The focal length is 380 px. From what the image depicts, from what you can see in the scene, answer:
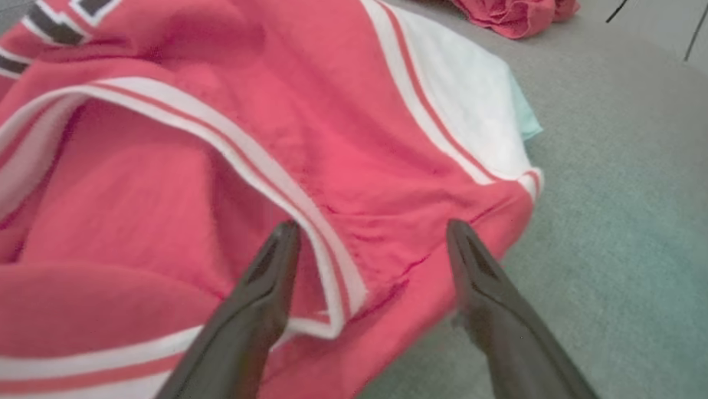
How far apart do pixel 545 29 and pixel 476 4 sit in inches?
3.65

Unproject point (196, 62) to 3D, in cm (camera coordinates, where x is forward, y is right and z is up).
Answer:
(13.2, -5.5, 4.8)

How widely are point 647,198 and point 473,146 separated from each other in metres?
0.147

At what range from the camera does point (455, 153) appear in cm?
12.7

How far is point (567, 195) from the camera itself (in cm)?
19.6

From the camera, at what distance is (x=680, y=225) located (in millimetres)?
193

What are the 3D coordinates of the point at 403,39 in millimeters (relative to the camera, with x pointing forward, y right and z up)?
(136, 18, 59)

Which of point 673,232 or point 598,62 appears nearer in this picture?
point 673,232

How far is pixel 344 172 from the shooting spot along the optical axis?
12.5 centimetres

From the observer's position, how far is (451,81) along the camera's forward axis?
0.474 feet

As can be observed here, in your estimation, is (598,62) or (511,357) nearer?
(511,357)

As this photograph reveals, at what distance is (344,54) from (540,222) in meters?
0.125

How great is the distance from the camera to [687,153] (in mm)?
236

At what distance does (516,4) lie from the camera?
285 millimetres

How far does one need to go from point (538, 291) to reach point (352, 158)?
0.327 ft

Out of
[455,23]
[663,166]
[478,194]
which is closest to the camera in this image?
[478,194]

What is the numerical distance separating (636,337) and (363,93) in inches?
5.94

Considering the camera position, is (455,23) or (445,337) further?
(455,23)

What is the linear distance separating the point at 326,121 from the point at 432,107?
38 millimetres

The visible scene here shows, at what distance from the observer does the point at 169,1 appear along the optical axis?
0.125 m

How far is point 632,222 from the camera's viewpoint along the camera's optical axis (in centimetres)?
19.0

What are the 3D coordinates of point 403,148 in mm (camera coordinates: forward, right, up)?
(125, 17, 17)

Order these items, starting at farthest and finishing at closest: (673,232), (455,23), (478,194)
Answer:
(455,23) > (673,232) > (478,194)
